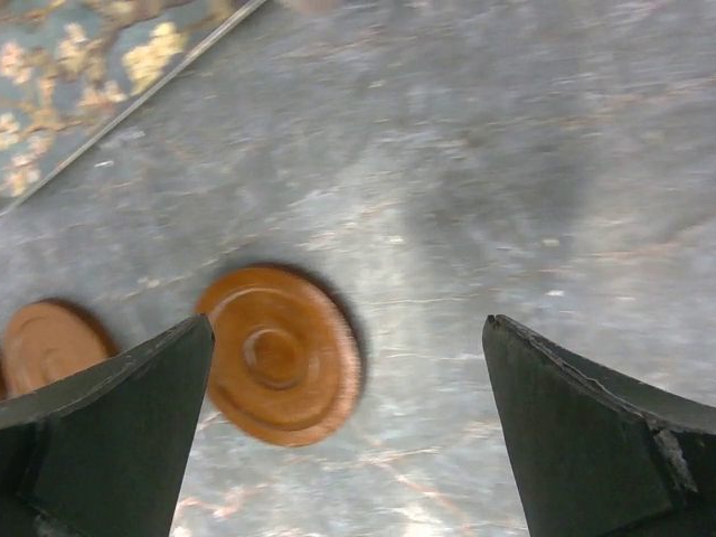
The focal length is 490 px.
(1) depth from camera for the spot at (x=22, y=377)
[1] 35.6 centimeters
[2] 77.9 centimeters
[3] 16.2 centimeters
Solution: 1
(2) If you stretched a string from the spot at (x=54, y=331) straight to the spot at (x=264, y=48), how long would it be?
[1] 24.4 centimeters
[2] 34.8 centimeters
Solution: 1
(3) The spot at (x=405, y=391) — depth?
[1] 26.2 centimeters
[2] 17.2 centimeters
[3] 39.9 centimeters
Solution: 1
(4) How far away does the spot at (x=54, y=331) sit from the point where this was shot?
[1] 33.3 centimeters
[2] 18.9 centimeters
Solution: 1
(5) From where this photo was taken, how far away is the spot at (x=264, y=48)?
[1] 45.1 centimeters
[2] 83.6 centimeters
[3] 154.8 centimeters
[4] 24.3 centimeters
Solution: 4
